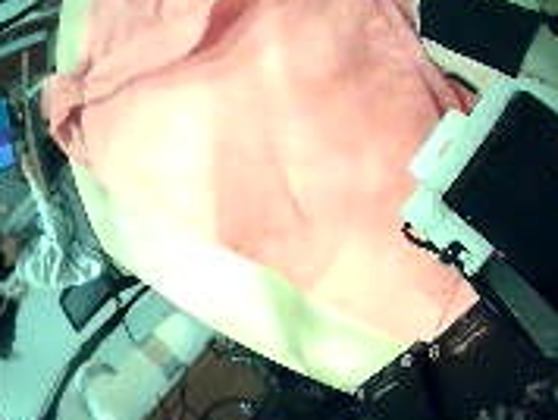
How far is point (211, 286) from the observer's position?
1.036ft

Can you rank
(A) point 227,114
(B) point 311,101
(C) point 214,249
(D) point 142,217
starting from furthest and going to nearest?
(D) point 142,217 > (C) point 214,249 > (A) point 227,114 > (B) point 311,101

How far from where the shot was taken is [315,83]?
0.420 ft

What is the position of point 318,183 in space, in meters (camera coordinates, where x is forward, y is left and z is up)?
(0.154, -0.025, 0.018)

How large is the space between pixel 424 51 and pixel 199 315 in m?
0.466

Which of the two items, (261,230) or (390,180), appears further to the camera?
(261,230)

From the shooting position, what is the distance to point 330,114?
0.131 meters

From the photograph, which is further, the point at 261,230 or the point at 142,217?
the point at 142,217

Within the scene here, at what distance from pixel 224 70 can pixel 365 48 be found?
94 mm

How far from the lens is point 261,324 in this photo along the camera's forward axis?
0.287m

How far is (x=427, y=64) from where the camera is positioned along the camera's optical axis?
0.090 m

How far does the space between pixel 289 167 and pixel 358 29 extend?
9.4cm

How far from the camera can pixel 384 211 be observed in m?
0.135

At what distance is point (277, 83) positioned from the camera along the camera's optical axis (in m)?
0.140

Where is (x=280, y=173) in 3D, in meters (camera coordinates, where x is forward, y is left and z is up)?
(0.169, -0.001, 0.026)

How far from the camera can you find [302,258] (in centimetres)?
19.3

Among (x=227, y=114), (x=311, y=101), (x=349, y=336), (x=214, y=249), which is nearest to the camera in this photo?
(x=311, y=101)

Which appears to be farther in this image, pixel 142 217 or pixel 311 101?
pixel 142 217

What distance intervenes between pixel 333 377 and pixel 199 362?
165.9cm

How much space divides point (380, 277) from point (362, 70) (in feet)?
0.448

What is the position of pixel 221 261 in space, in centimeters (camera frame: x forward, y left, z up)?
(26.9, 6.8, -5.8)

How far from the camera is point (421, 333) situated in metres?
0.155

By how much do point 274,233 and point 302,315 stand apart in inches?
3.84
